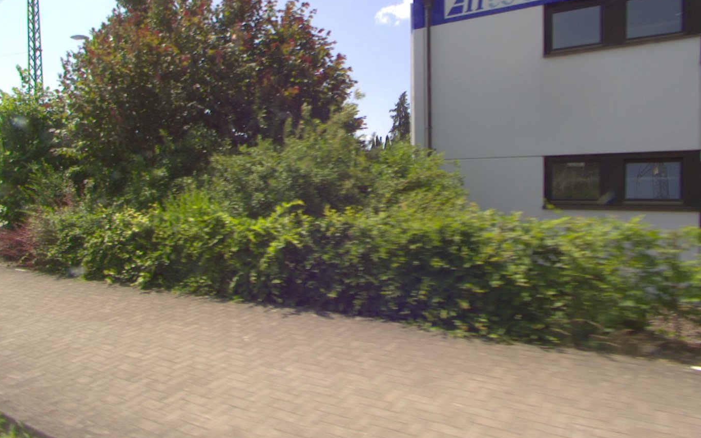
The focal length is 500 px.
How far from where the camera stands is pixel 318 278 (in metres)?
5.69

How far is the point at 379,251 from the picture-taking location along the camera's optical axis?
519 cm

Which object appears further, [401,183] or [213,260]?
[401,183]

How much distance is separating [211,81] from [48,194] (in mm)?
4190

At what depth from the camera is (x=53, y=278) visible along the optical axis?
24.8 ft

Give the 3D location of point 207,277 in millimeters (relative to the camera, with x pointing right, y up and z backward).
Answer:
(-1808, -703, -6306)

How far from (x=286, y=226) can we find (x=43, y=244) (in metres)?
5.01

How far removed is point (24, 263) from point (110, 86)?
13.3 ft

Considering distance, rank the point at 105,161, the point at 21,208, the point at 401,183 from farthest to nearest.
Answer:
the point at 21,208 → the point at 105,161 → the point at 401,183

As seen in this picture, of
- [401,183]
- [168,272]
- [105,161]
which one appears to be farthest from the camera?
[105,161]

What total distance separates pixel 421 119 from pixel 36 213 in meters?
8.00

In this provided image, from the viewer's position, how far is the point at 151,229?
6.88 meters

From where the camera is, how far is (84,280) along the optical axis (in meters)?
7.27

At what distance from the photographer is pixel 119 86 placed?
27.9ft

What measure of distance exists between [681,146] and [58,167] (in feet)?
41.6

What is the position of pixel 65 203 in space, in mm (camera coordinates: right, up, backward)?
(-5761, 296, -9927)

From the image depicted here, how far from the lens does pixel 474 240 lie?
467cm

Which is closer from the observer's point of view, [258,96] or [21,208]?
[258,96]

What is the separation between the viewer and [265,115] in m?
8.72

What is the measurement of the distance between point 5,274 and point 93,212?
1.86 m

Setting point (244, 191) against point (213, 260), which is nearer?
point (213, 260)

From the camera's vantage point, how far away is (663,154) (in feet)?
30.4

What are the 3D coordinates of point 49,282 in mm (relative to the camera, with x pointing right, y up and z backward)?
(-4473, -901, -7342)
